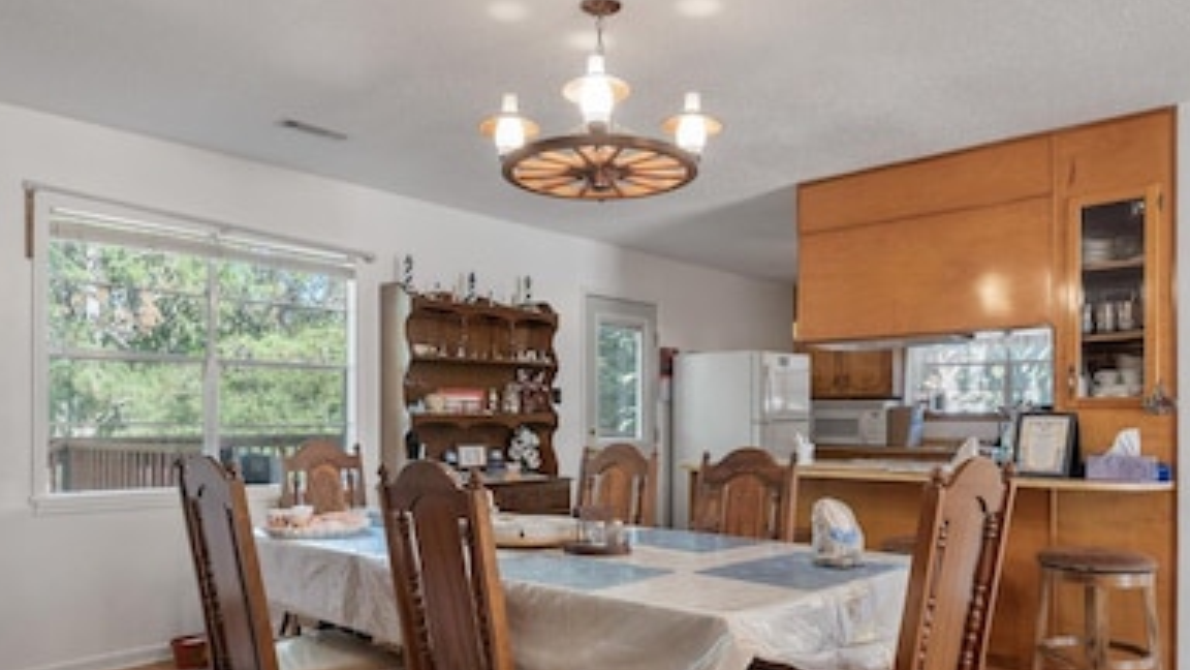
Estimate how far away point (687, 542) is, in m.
2.955
